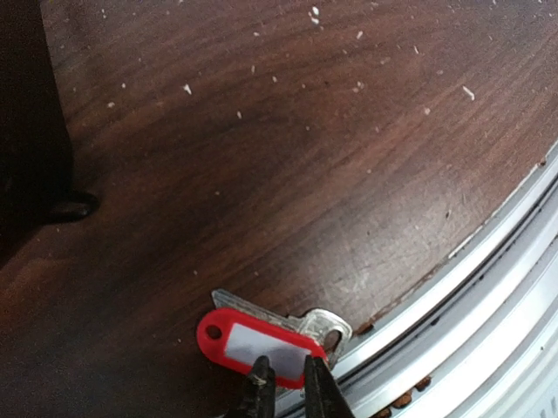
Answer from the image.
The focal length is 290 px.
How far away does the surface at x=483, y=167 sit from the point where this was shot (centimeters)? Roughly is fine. 11 cm.
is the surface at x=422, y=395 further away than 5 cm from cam Yep.
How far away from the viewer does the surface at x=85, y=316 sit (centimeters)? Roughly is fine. 9 cm.
